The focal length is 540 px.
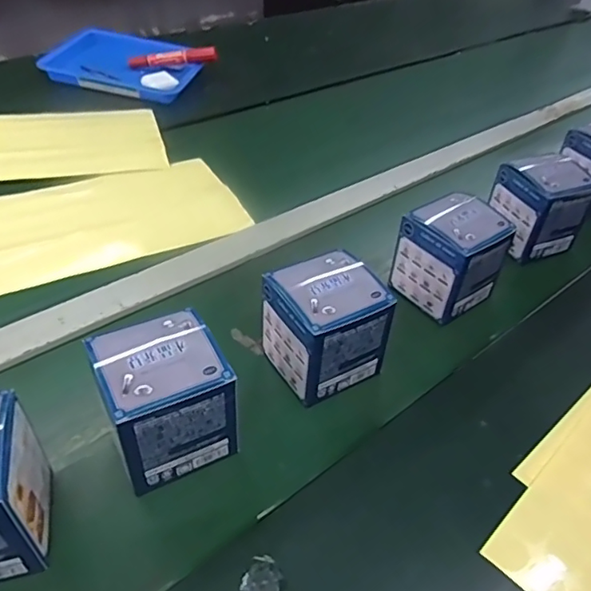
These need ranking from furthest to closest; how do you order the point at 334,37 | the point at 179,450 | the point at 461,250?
the point at 334,37 > the point at 461,250 > the point at 179,450

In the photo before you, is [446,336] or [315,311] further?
[446,336]

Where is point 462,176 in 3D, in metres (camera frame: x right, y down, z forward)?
(0.248, -0.175, 0.799)

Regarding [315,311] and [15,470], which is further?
[315,311]

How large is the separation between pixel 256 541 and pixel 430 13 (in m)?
1.390

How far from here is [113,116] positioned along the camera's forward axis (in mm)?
808

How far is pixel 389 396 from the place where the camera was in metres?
0.497

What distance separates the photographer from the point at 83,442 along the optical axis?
0.431 m

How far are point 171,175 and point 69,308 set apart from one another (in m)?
0.266

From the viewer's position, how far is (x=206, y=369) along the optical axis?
368 millimetres

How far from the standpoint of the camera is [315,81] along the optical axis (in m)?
1.034

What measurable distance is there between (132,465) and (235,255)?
0.287 m

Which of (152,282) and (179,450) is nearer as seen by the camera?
(179,450)

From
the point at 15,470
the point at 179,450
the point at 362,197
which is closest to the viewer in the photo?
the point at 15,470

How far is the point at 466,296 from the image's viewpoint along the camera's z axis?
0.545 m

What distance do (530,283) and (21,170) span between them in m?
0.646

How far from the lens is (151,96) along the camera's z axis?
0.847 m

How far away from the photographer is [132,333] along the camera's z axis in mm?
387

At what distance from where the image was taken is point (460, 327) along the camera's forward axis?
1.856 feet

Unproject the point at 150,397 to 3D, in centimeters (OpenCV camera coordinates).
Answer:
(-9.3, 6.6, 35.0)

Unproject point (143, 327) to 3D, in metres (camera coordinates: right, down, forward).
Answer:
(-0.108, 0.023, 0.393)

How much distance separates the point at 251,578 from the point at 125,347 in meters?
0.176

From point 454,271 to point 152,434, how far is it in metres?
0.307
